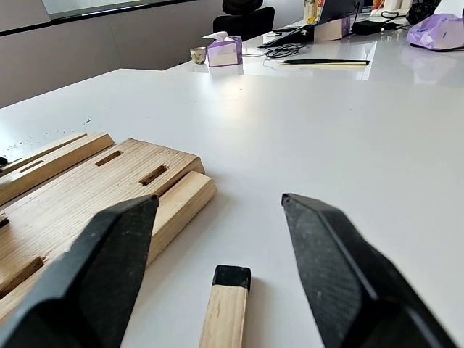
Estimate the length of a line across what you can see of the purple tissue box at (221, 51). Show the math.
True size ≈ 11.1 cm
Endpoints: (206, 53), (242, 49)
Size in the image = √((242 − 206)² + (53 − 49)²) = 36 px
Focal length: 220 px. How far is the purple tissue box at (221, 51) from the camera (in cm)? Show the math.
Depth = focal length × true size / size in the image = 220 × 11.1 / 36 = 67.8 cm
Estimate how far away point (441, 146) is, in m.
0.23
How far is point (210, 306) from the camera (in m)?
0.13
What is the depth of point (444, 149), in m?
0.23
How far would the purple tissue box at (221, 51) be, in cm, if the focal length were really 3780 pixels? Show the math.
Depth = focal length × true size / size in the image = 3780 × 11.1 / 36 = 1165.5 cm
